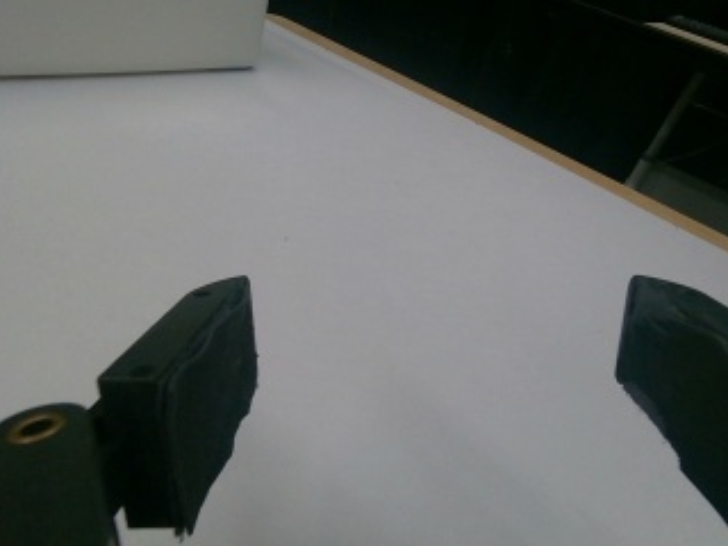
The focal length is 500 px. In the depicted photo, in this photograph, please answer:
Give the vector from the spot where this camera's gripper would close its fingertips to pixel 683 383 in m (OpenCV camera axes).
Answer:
(0.037, 0.012, -0.034)

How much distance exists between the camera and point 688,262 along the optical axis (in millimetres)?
339

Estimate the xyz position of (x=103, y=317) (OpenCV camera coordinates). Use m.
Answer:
(-0.099, 0.017, 0.194)

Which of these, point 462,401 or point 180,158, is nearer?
point 462,401

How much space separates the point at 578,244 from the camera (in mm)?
326

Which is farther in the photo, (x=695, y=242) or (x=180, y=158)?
(x=695, y=242)

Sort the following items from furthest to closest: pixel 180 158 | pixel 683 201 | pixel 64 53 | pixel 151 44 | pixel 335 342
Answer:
1. pixel 683 201
2. pixel 151 44
3. pixel 64 53
4. pixel 180 158
5. pixel 335 342

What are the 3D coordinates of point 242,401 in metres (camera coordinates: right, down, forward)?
(-0.022, 0.023, 0.090)

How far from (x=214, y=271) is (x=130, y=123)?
152mm

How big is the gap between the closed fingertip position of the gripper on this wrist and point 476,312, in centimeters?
13.9

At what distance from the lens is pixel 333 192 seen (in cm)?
30.7

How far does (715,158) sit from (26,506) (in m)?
1.850

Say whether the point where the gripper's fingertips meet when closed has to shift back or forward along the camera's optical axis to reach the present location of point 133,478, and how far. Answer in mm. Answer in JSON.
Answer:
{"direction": "back", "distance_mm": 45}

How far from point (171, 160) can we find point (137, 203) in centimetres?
5.1

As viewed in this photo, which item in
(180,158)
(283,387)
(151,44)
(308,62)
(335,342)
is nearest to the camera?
(283,387)

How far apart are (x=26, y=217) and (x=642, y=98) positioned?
173.2 centimetres

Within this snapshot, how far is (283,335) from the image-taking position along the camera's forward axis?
20.5cm

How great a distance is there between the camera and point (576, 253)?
31.4cm

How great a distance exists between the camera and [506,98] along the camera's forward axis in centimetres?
158.9

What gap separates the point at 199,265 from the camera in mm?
228

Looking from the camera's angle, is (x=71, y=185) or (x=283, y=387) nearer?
(x=283, y=387)

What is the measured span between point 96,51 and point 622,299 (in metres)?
0.378

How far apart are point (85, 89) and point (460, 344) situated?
30.2 cm

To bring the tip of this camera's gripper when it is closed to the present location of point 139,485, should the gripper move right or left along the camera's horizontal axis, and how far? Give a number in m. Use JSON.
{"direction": "left", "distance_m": 0.045}

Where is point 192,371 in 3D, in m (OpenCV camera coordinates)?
(-0.024, 0.014, 0.071)

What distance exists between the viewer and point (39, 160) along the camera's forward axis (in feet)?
0.872

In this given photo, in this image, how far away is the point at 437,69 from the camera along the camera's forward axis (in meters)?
1.547
